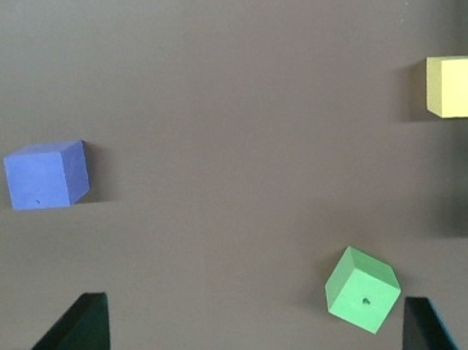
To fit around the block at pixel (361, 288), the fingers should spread 8.0 cm.
